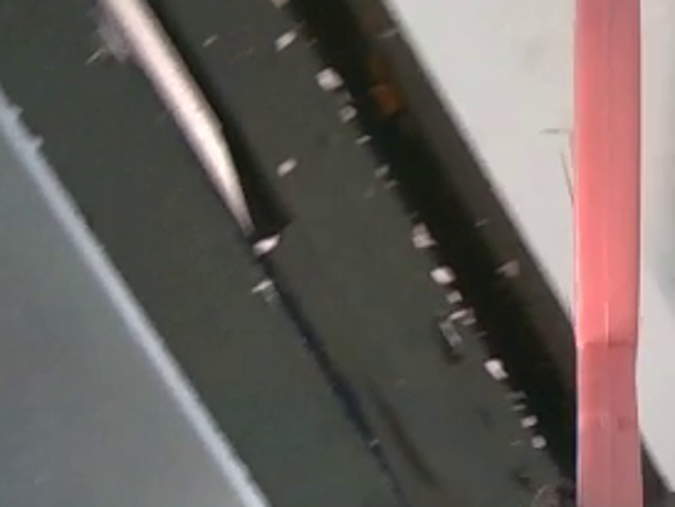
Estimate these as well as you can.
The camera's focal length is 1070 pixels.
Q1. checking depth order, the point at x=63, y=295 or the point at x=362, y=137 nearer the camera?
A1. the point at x=362, y=137

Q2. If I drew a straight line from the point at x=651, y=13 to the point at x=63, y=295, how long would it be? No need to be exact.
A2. around 10 in

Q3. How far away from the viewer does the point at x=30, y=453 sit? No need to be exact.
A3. around 18 in

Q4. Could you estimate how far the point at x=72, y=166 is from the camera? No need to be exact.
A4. around 16 in

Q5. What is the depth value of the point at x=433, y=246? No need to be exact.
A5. around 13 in

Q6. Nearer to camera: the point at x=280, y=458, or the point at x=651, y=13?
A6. the point at x=651, y=13

